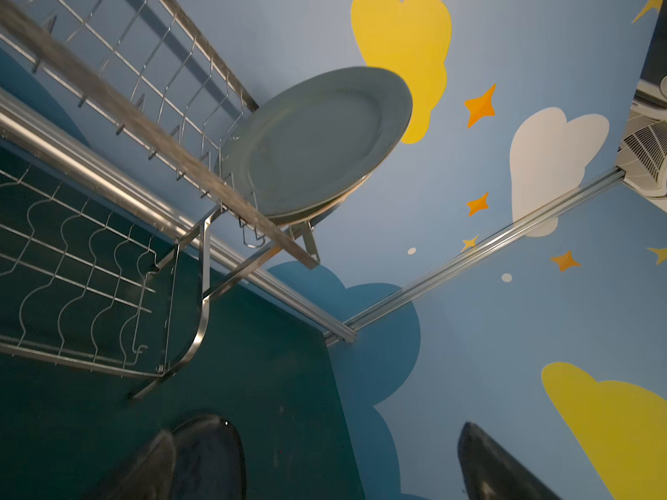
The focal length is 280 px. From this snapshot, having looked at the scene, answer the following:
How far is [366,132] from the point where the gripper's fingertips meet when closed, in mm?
275

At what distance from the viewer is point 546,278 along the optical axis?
31.69 inches

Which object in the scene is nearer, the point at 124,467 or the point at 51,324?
the point at 124,467

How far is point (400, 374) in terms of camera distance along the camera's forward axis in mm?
862

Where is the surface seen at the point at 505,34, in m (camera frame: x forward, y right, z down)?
(0.508, 0.277, -0.325)

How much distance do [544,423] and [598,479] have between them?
0.115 metres

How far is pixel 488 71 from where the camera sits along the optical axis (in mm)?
542

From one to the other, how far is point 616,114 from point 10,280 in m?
1.135

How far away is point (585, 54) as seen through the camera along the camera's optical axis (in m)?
0.576

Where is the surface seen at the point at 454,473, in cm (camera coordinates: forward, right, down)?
(68.1, 30.3, 52.6)

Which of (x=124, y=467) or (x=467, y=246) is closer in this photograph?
(x=124, y=467)

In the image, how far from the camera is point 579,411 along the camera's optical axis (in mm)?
638

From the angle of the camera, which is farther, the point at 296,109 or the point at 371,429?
the point at 371,429

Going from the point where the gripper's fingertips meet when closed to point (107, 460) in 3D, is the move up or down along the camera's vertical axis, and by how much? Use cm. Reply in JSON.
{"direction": "down", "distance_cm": 17.4}

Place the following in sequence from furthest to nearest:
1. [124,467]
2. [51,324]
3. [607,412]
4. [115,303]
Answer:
1. [607,412]
2. [115,303]
3. [51,324]
4. [124,467]

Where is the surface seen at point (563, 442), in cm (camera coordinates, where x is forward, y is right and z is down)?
(62.2, 51.2, 40.1)

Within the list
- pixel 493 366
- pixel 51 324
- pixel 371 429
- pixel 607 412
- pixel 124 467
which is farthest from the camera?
pixel 371 429

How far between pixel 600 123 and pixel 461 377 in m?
0.653

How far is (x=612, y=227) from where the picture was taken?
31.18 inches

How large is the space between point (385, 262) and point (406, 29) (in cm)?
52.7

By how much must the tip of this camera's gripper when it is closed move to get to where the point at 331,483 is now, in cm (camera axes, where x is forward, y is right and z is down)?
(52.0, 0.2, 44.8)

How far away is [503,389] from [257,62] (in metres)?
0.859

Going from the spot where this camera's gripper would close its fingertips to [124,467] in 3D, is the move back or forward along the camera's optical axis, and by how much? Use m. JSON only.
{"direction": "back", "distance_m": 0.019}

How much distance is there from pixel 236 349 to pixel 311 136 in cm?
44.1

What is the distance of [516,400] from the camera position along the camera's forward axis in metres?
0.699

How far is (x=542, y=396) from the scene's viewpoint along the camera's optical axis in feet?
2.232

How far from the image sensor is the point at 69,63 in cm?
12.4
